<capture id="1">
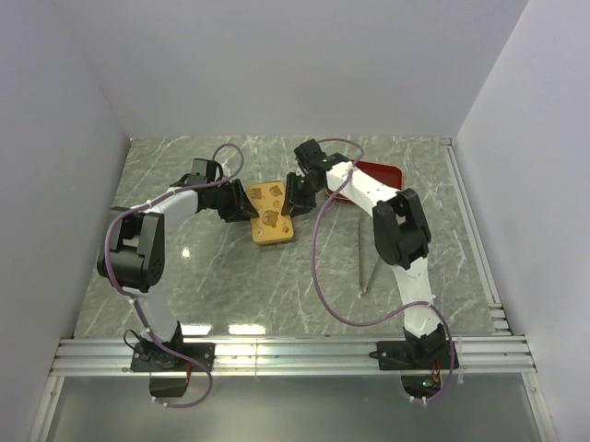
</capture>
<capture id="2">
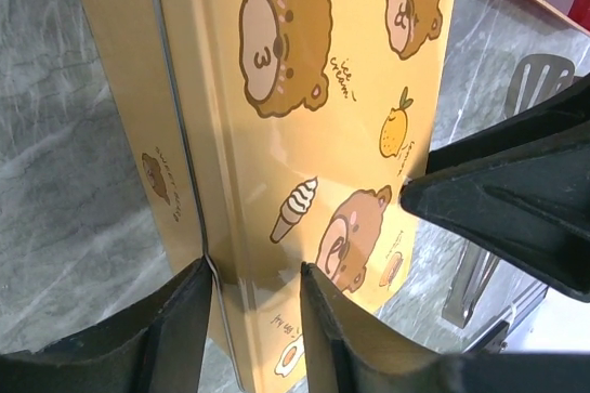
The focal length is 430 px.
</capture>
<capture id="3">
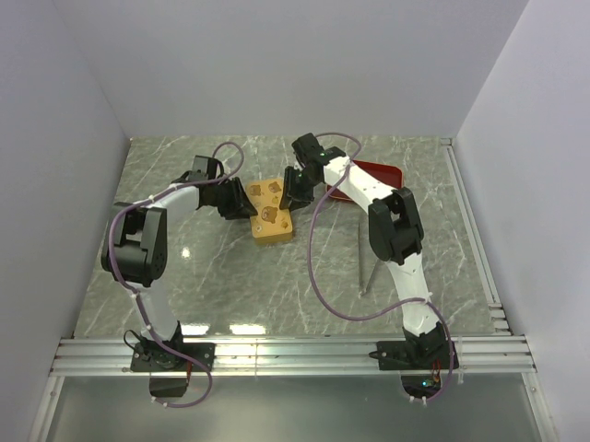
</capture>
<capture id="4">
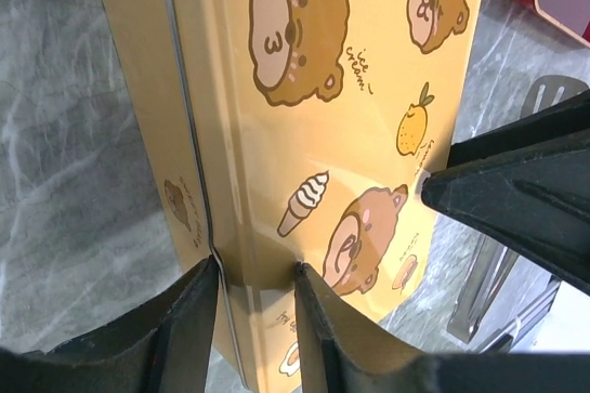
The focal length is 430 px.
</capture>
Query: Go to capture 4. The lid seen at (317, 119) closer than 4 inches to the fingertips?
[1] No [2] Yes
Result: [2] Yes
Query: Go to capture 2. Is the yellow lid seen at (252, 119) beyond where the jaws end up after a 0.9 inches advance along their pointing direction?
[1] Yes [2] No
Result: [2] No
